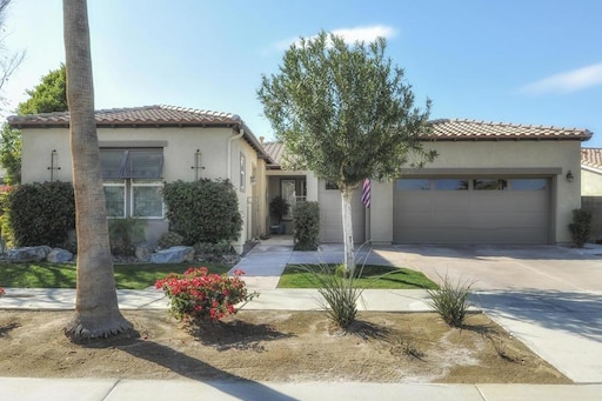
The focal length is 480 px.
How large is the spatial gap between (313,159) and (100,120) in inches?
293

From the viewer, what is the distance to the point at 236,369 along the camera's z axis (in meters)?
5.15

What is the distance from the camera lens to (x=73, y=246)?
14.1m

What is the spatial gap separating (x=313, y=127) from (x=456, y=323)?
4890 mm

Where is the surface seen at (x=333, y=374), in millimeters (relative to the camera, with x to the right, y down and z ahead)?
(341, 1831, 5033)

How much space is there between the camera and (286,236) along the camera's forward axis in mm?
21145

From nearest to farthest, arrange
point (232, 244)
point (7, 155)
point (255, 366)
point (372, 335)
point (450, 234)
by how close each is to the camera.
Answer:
1. point (255, 366)
2. point (372, 335)
3. point (232, 244)
4. point (450, 234)
5. point (7, 155)

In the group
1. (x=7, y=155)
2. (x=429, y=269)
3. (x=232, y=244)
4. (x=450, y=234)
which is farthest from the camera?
(x=7, y=155)

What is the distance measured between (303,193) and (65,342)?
57.3 ft

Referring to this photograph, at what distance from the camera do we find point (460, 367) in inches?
205

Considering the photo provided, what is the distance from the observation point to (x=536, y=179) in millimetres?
17207

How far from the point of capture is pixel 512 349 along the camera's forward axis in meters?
5.75

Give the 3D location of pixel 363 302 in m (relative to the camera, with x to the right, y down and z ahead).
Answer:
(1.06, 1.72, 8.04)

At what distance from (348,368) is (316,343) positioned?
0.82 m

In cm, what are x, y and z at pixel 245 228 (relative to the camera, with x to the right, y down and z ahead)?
(-182, 93, 1580)

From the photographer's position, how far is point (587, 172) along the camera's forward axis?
28.1 m

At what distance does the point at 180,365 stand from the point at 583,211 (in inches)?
612

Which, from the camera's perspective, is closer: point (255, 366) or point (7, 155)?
point (255, 366)

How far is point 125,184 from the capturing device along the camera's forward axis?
14476mm

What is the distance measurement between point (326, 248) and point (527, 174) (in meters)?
7.61

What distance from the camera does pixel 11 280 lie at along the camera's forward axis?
10283 mm
